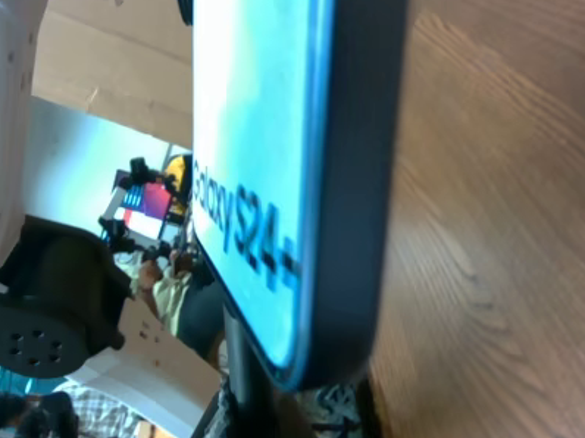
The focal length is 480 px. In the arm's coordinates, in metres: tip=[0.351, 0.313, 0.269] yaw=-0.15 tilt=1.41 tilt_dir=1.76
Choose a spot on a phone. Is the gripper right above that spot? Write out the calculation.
Phone: at (329, 137)
Spot straight below the gripper: right of the picture
Offset right in the picture ≈ 0.063 m, ignoring height (the point only appears left of the landing spot because of the viewpoint)
Offset up in the picture ≈ -0.005 m
Picture right, in the arm's axes = (cos(yaw), sin(yaw)) = (cos(-0.15), sin(-0.15)) = (0.989, -0.149)
Picture up, in the arm's axes = (-sin(yaw), cos(yaw)) = (0.149, 0.989)
Move = offset right * picture right + offset up * picture up = 0.063 * (0.989, -0.149) + (-0.005) * (0.149, 0.989) = (0.062, -0.014) m
Target = tip + move = (0.351, 0.313) + (0.062, -0.014) = (0.413, 0.299) m
Length of the move = sqrt(0.062^2 + (-0.014)^2) = 0.064 m
Lined up (within 0.02 m)? 0.064 >= 0.02, so no
